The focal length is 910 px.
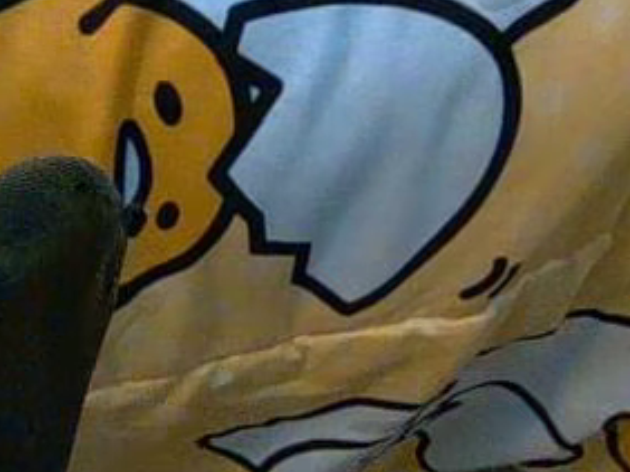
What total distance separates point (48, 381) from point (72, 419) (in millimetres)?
11

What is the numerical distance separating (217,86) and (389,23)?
5.0 centimetres

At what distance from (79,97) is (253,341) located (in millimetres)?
111

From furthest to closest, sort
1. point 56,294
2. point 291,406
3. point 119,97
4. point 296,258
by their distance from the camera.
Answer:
point 291,406, point 296,258, point 119,97, point 56,294

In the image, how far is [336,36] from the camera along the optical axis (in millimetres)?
245

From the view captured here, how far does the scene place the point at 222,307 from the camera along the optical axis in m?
0.299

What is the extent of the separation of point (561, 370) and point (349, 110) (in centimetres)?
17.1

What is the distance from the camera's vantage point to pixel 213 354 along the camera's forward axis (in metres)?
0.319

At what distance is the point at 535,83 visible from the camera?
25.6 centimetres

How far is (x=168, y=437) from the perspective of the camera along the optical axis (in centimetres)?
37.4

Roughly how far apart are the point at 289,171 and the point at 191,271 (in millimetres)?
47

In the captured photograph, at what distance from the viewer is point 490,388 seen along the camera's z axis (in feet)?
1.228

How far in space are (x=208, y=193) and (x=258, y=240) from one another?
0.078 feet

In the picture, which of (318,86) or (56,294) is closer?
(56,294)

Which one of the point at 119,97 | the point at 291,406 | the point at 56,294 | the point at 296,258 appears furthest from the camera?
the point at 291,406

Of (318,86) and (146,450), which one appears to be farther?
(146,450)

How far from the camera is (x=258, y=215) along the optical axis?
0.893 ft

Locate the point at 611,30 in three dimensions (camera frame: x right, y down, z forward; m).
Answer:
(0.084, -0.058, 0.251)

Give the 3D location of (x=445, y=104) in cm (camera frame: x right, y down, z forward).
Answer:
(3.7, -3.7, 25.6)

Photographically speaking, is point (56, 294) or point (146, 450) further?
point (146, 450)

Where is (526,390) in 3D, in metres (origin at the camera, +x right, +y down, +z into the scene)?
(0.086, 0.063, 0.378)

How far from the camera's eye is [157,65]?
0.243m

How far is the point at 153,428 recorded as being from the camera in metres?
0.361
